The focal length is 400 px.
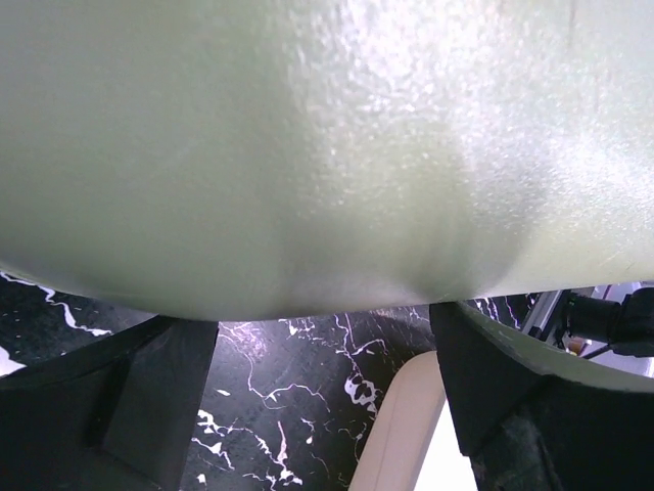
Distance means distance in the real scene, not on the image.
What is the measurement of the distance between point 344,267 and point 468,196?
0.03m

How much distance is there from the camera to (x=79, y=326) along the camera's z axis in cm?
22.2

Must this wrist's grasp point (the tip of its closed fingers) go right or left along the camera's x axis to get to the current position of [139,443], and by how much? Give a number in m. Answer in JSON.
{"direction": "left", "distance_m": 0.040}

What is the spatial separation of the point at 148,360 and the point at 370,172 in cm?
6.7

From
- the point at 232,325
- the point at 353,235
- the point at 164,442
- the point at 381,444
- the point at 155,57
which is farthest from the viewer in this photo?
the point at 381,444

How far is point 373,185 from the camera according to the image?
0.220 feet

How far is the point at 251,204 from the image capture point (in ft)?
0.22

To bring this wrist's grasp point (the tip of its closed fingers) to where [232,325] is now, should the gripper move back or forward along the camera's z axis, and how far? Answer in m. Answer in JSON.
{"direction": "forward", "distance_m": 0.130}

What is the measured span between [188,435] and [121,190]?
86 mm

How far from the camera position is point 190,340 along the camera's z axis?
0.391 ft

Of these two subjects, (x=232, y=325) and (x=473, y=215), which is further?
(x=232, y=325)

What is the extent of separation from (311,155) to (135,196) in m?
0.03

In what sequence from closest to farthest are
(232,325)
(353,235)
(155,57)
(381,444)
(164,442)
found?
(155,57)
(353,235)
(164,442)
(232,325)
(381,444)

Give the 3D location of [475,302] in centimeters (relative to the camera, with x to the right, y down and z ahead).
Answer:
(17.2, 6.2, 46.5)

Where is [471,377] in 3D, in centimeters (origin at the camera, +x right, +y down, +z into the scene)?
(3.9, 3.5, 10.7)

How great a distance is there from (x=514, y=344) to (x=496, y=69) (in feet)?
0.21

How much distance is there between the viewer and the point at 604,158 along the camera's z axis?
74 millimetres

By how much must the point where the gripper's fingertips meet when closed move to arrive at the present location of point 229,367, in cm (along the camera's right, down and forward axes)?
(-6.8, 6.4, 13.1)

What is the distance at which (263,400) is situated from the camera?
298 mm

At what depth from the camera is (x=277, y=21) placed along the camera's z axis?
0.161 ft

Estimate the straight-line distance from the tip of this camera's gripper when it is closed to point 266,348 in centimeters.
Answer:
16.4

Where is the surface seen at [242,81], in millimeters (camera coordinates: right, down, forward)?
(-11, -22, 53)

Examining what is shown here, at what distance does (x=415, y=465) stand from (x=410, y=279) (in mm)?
262

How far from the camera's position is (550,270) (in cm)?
10.6

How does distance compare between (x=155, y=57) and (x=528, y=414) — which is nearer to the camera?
(x=155, y=57)

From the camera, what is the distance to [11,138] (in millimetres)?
55

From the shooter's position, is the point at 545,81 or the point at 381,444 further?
the point at 381,444
